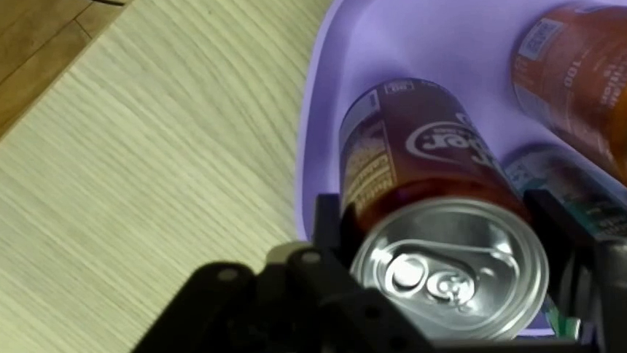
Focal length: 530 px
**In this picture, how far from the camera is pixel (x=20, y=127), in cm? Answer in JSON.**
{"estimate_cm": 26.6}

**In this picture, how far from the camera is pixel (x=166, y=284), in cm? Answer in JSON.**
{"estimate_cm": 29.8}

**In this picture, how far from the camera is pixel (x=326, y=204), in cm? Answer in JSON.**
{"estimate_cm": 16.1}

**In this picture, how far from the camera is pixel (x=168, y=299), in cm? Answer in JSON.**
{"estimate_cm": 30.2}

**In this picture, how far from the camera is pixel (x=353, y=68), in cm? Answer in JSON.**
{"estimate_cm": 24.7}

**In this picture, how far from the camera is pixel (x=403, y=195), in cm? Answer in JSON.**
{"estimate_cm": 14.1}

